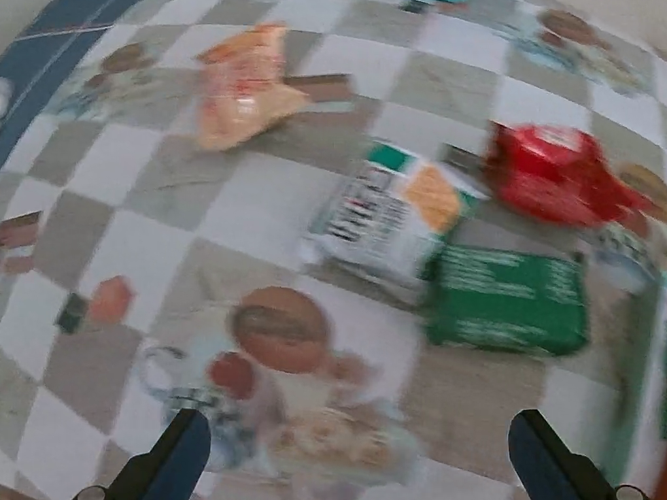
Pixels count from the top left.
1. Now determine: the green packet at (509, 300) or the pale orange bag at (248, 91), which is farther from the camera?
the pale orange bag
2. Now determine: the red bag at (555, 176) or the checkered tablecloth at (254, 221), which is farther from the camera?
the checkered tablecloth
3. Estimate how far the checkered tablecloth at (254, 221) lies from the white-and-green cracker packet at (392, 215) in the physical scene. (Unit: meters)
0.079 m
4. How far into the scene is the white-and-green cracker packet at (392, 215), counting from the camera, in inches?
7.0 in
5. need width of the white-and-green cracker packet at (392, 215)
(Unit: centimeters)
5.2 cm
